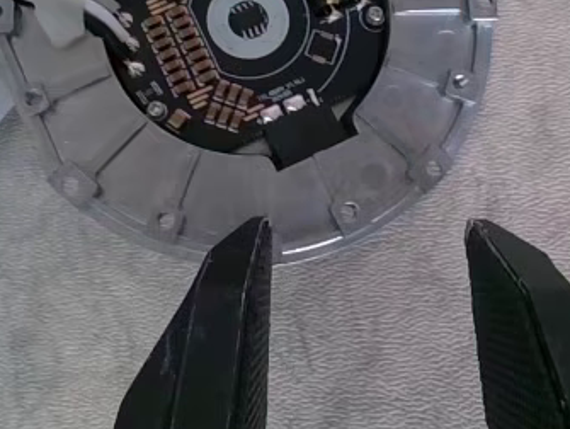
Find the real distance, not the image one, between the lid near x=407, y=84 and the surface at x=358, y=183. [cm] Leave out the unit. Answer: 2.0
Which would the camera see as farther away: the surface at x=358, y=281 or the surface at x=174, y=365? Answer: surface at x=358, y=281
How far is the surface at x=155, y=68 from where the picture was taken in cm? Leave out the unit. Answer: 12.2
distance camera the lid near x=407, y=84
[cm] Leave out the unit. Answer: 12.1
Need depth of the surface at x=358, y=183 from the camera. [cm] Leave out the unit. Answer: 12.0
